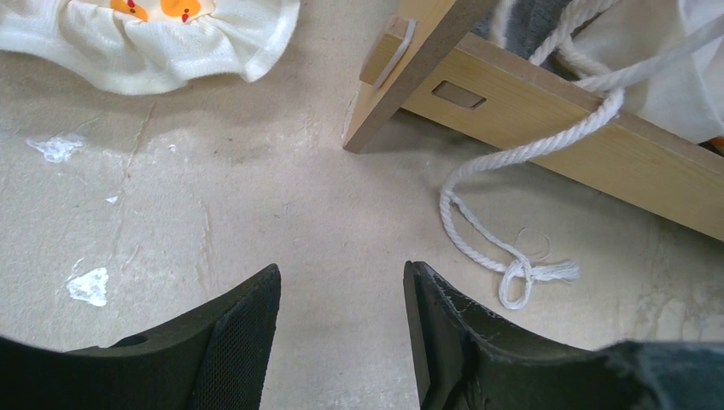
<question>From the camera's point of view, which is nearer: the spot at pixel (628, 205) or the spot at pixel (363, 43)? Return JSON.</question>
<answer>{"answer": "spot at pixel (363, 43)"}</answer>
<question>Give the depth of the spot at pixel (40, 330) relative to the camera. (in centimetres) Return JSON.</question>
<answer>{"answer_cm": 16.0}</answer>
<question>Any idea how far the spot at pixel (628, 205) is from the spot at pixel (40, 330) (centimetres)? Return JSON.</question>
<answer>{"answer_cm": 37.2}</answer>
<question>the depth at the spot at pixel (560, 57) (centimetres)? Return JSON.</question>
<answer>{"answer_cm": 16.9}</answer>
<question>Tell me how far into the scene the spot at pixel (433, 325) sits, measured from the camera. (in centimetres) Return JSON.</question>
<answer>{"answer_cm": 10.8}</answer>
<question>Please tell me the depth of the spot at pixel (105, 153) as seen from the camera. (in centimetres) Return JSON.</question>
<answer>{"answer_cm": 18.0}</answer>
